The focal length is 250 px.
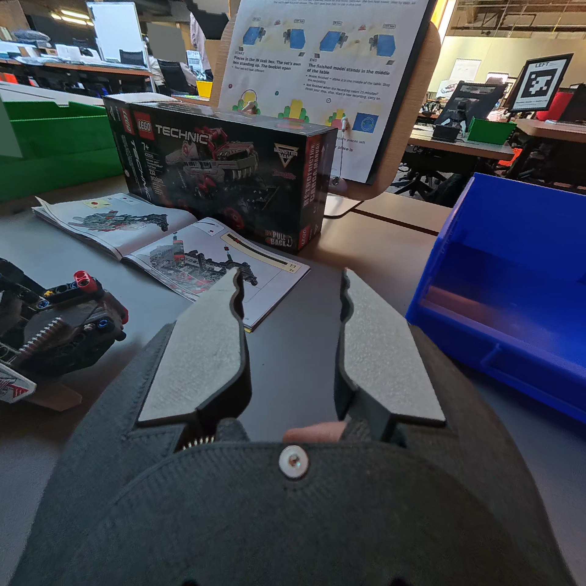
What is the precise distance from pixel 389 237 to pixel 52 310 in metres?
0.412

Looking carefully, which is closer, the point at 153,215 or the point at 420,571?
the point at 420,571

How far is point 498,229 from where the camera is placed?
1.202 ft

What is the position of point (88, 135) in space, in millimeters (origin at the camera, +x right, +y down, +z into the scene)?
(-363, -279, 437)

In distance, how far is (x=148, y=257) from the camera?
28.1 cm

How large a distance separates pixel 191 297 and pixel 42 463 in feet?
0.506

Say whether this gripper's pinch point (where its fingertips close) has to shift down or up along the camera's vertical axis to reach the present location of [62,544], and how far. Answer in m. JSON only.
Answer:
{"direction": "down", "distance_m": 0.057}

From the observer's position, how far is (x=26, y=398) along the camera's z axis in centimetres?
15.9

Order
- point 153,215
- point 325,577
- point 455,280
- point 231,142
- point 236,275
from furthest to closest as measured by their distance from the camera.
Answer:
1. point 153,215
2. point 455,280
3. point 231,142
4. point 236,275
5. point 325,577

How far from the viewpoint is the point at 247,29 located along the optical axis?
39.1cm

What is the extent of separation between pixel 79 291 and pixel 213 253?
159mm

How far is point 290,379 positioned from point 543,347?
0.257 meters

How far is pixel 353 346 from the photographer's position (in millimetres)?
83

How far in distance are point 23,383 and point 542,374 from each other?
321mm

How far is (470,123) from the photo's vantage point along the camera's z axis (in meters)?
1.497

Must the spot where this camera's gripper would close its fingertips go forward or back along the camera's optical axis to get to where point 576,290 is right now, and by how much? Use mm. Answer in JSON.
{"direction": "forward", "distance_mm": 174}

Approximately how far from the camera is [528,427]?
0.183 metres

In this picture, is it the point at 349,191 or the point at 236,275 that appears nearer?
the point at 236,275

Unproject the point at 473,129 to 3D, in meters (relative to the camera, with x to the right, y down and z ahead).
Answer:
(1.033, -0.937, 1.410)

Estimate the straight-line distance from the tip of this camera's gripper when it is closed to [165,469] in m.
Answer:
0.118

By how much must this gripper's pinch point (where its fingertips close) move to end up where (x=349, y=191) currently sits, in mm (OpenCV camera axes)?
(86, -141, 221)

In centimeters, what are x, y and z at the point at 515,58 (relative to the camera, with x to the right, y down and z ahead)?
(369.0, -390.3, 408.6)

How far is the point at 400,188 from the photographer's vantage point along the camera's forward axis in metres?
2.613

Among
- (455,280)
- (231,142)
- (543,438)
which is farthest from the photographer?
(455,280)

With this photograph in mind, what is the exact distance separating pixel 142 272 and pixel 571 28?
7535 millimetres

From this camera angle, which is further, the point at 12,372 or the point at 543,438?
the point at 543,438

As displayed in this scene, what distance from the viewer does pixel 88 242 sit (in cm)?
31.2
